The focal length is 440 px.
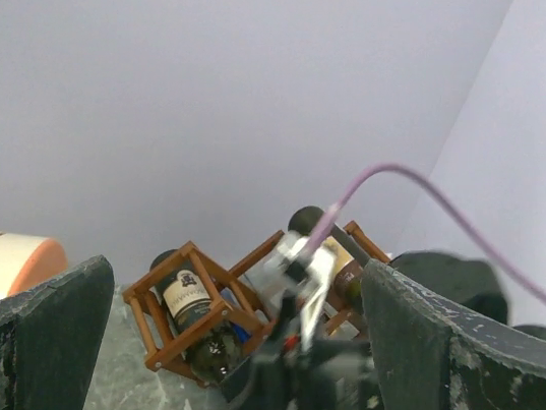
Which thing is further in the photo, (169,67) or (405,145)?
(405,145)

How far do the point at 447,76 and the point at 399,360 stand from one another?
0.928 meters

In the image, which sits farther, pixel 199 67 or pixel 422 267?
pixel 199 67

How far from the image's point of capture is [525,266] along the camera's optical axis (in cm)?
87.4

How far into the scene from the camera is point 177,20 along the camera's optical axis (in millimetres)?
638

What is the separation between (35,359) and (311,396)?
0.250m

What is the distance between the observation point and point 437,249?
1060mm

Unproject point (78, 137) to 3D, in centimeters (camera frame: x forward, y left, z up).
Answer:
(66.5, 30.0, 10.3)

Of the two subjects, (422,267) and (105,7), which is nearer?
(422,267)

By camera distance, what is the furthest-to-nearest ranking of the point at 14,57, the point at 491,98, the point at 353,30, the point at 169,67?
the point at 491,98 > the point at 353,30 > the point at 169,67 > the point at 14,57

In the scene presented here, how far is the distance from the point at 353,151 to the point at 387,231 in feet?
0.967

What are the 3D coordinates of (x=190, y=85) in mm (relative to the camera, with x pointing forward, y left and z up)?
(697, 132, 189)

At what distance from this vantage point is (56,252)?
1.840 ft

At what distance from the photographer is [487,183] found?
3.082 ft

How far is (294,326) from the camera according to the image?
0.322 metres

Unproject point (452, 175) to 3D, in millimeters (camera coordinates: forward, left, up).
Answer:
(1013, -407, 66)

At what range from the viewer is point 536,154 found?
33.39 inches

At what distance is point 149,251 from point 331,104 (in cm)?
44.6

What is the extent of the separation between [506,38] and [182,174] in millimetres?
693

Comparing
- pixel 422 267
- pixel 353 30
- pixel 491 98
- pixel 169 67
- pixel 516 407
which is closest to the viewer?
pixel 516 407

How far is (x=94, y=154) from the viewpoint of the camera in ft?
2.256

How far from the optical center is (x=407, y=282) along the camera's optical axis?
0.395ft

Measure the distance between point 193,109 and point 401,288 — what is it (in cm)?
65.4
